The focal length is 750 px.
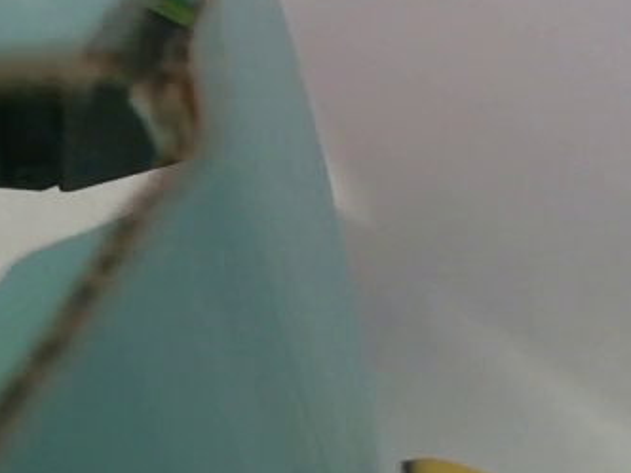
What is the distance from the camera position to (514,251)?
25.8 cm

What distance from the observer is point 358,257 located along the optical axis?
0.284 metres

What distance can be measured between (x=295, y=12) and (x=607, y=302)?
0.195 meters

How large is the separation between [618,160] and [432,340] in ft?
0.300

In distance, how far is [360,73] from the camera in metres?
0.316

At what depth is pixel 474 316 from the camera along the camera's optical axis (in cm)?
25.6

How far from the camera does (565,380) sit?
23.5 cm

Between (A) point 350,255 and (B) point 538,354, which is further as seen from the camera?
(A) point 350,255

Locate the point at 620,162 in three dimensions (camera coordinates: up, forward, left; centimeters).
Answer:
(2.6, 25.3, -10.8)

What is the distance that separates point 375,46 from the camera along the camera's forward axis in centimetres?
31.8

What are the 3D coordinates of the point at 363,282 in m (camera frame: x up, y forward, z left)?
(-0.017, 0.279, -0.019)

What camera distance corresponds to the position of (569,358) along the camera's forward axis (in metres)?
0.237

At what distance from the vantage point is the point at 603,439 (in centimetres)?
22.4

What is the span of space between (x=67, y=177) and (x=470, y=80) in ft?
0.517

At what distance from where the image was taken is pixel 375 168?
0.295 metres

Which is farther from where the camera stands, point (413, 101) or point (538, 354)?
point (413, 101)

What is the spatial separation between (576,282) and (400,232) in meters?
0.068

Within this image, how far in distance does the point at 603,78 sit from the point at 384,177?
9.1 centimetres

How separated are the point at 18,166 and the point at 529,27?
19.4 cm

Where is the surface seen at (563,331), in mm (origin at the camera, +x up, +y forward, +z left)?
(-32, 241, -82)
